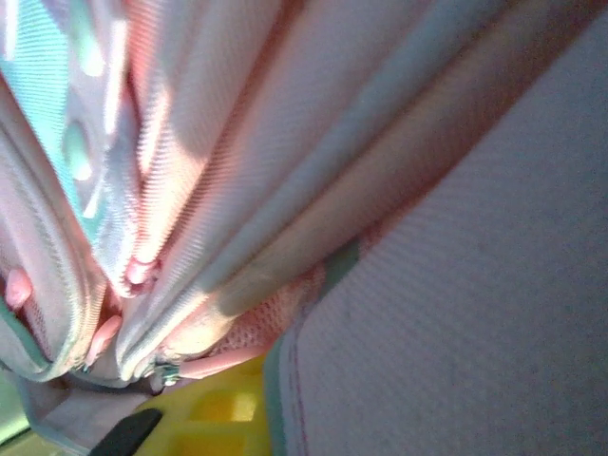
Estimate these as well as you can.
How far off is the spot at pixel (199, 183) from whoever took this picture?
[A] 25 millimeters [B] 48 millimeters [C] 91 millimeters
[C] 91 millimeters
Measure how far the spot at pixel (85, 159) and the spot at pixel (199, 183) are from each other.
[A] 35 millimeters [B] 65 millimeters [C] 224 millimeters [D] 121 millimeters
[A] 35 millimeters
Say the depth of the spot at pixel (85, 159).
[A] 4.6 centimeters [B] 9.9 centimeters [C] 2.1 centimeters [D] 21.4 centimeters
[B] 9.9 centimeters
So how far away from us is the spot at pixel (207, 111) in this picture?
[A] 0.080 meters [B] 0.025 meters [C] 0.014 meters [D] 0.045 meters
[A] 0.080 meters
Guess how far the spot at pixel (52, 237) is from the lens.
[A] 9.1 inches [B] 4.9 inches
[B] 4.9 inches
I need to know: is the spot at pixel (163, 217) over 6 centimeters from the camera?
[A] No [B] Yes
[B] Yes
